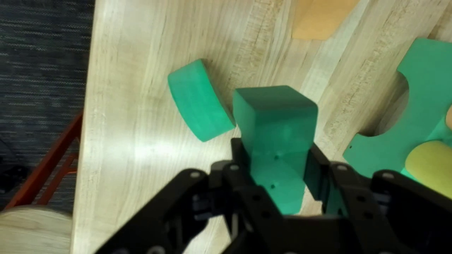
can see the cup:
0
green box-shaped block pixel:
[283, 123]
